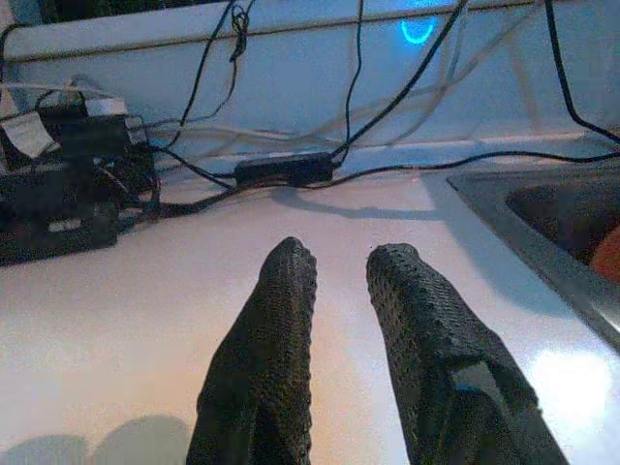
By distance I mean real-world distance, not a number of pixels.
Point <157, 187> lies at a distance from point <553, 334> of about 15.4 in.
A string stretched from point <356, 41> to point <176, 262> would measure 14.7 in.
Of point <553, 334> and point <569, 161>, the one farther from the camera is point <569, 161>.
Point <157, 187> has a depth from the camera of 16.9 in.
